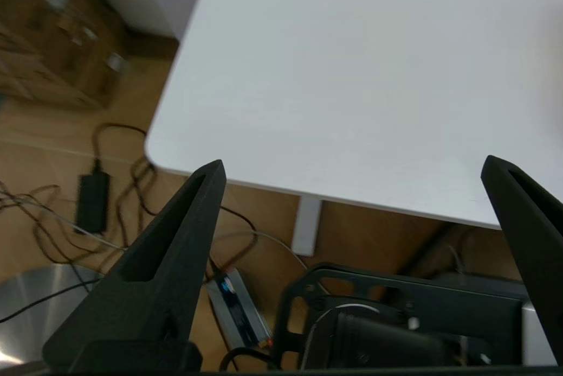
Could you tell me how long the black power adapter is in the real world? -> 8 inches.
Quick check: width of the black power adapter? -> 3 inches.
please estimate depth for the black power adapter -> 36 inches.
